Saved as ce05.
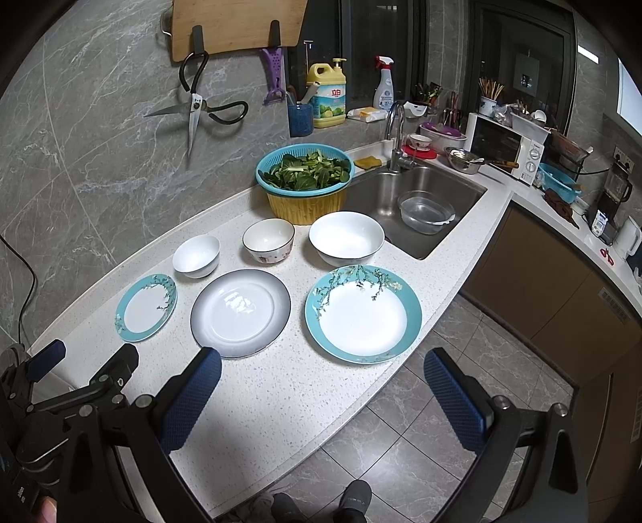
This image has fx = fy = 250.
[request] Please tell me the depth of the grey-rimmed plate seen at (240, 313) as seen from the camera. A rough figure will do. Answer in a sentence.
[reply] The grey-rimmed plate seen at (240, 313) sits about 45 cm away.
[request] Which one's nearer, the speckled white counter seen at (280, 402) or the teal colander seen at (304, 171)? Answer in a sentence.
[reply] The speckled white counter is the nearer one.
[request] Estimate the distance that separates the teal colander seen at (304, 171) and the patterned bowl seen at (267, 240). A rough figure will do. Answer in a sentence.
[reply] I'd say 19 cm.
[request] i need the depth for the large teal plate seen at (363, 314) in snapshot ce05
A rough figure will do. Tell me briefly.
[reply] Roughly 44 cm.
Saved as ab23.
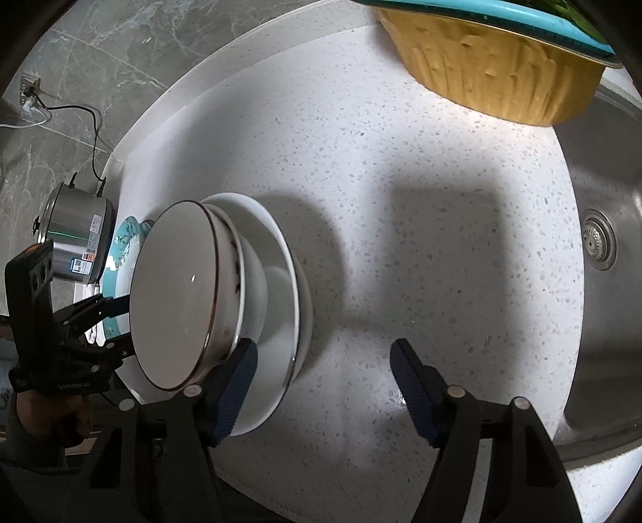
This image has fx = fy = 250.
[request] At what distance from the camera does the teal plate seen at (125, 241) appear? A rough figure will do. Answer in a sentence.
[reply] It's about 30 cm away.
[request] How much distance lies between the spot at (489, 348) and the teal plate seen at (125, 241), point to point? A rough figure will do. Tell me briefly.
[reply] Approximately 46 cm.
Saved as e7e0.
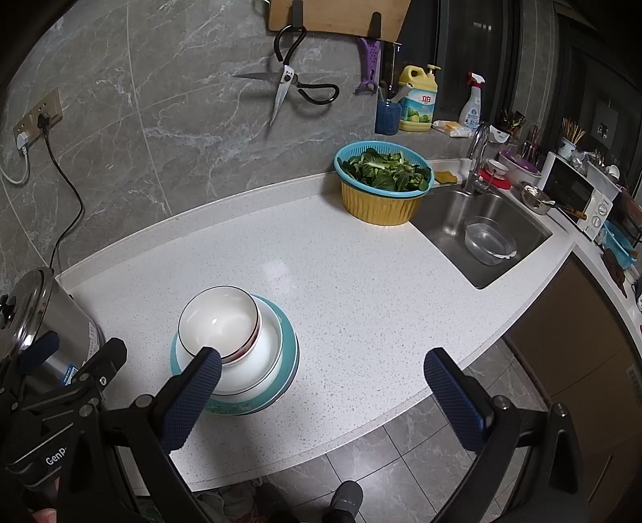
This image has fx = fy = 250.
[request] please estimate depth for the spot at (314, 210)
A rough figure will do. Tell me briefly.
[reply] Roughly 64 cm.
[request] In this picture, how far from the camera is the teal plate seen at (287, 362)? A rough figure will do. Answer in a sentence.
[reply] It's about 33 cm away.
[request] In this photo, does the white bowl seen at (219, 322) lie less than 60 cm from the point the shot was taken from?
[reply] Yes.
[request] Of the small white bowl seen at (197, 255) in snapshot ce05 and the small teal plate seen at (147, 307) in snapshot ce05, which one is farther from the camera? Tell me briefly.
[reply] Probably the small white bowl.
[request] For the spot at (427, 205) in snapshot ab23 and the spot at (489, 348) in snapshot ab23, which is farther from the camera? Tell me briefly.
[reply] Probably the spot at (427, 205) in snapshot ab23.
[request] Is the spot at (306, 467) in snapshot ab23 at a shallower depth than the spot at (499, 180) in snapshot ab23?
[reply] No.
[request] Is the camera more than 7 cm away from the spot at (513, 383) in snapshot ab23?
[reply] Yes.
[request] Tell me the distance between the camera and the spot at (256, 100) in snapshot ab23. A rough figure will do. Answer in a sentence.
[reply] I'd estimate 25 cm.
